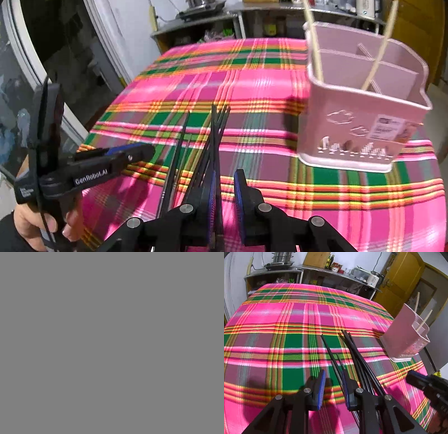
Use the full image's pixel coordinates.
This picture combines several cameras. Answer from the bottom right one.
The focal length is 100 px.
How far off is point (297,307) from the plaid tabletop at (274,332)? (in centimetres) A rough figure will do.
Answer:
11
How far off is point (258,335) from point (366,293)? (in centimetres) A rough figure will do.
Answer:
168
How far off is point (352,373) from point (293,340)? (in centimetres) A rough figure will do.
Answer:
13
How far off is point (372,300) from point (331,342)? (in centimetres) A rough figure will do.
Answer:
151
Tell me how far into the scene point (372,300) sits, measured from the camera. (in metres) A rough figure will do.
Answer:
1.38
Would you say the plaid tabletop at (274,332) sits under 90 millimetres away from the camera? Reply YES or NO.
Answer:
NO.
